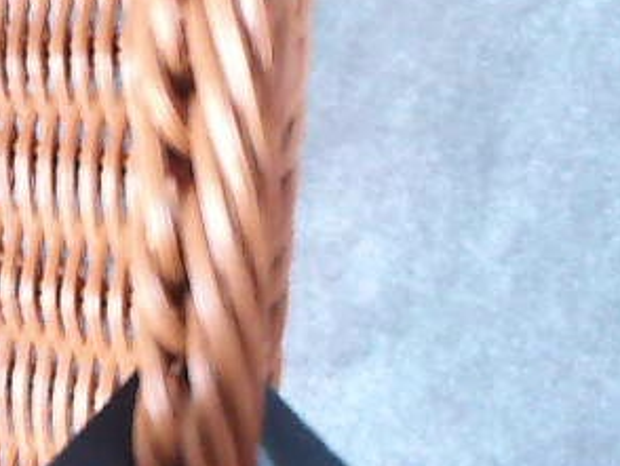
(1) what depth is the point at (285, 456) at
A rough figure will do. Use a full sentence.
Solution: From the lens, the point at (285, 456) is about 102 millimetres away.
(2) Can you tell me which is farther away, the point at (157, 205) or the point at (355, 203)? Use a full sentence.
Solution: From the camera's viewpoint, the farther of the point at (157, 205) and the point at (355, 203) is the point at (355, 203).
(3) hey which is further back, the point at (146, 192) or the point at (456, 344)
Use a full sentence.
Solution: Looking at the point at (146, 192) and the point at (456, 344), the one further back is the point at (456, 344).
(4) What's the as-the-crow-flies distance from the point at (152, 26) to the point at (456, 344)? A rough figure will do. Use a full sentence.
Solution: The distance from the point at (152, 26) to the point at (456, 344) is 181 millimetres.
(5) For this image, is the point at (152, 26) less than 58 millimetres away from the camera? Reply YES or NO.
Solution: NO
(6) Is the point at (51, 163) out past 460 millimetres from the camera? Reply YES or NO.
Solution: NO
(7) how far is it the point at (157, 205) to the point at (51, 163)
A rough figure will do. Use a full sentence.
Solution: Going straight from the point at (157, 205) to the point at (51, 163) covers 92 millimetres.
